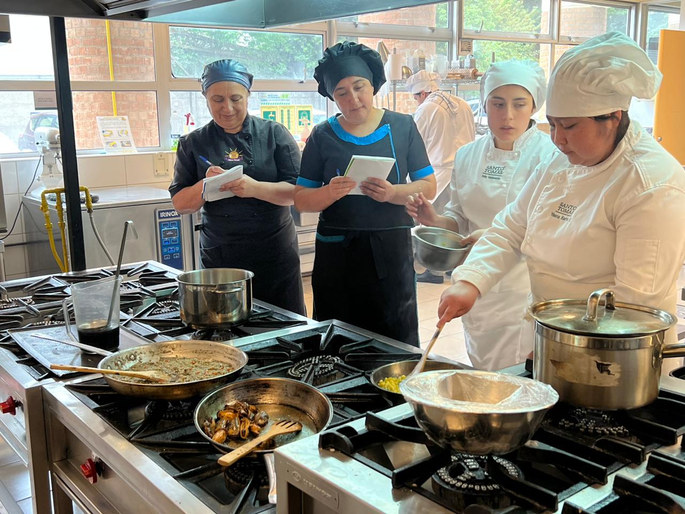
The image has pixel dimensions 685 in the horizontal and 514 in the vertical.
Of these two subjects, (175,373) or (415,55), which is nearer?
(175,373)

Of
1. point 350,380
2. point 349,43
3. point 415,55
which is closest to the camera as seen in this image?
point 350,380

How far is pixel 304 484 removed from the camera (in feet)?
2.92

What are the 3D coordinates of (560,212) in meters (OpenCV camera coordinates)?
(0.52, -0.11, 1.57)

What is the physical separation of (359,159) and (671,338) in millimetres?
1161

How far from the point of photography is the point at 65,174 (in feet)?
8.61

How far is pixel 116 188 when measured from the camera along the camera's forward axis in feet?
15.4

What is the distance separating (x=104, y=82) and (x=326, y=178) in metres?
2.90

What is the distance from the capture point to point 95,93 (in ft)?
15.6

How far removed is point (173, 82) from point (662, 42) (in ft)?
11.1

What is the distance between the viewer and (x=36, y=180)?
4395 millimetres

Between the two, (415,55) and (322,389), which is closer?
(322,389)

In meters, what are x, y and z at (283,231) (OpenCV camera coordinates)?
(-0.24, -0.10, 2.66)

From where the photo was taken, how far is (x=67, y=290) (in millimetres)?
2307

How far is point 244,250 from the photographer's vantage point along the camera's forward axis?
259 centimetres

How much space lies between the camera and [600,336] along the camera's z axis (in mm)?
958

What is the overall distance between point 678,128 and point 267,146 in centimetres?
289

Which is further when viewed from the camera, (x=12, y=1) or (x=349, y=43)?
(x=349, y=43)

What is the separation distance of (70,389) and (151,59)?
13.1ft

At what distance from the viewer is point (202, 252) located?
269 centimetres

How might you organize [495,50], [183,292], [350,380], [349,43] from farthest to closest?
1. [495,50]
2. [349,43]
3. [183,292]
4. [350,380]

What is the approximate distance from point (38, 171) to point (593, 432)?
4.24 metres

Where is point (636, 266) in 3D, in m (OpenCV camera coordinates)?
(0.61, 0.02, 1.37)
